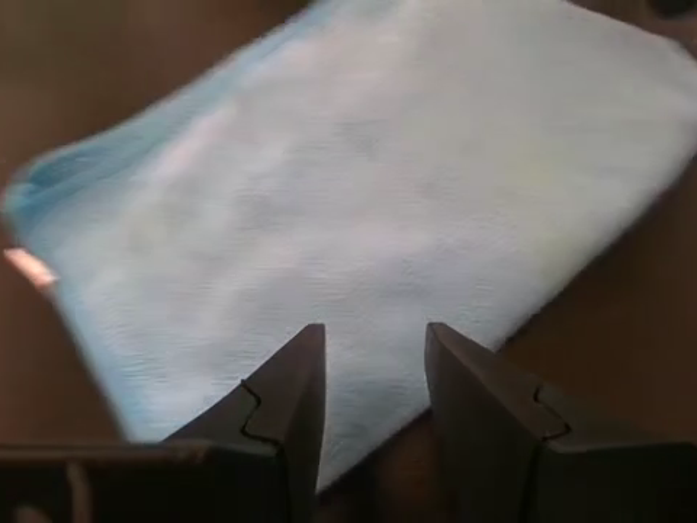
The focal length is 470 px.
Find out if the spot at (472, 307) is farther than 12 inches from the camera

No.

dist the spot at (472, 307) to the spot at (282, 57)?

Approx. 4.9 inches.

what is distance of the spot at (260, 249) to the camera

Approx. 6.0 inches.

Estimate, in the real 3D scene, the distance from the spot at (250, 416) to the spot at (260, 249).

Approx. 3.7 inches.

Estimate the camera's range to the spot at (471, 66).

Approx. 6.9 inches.

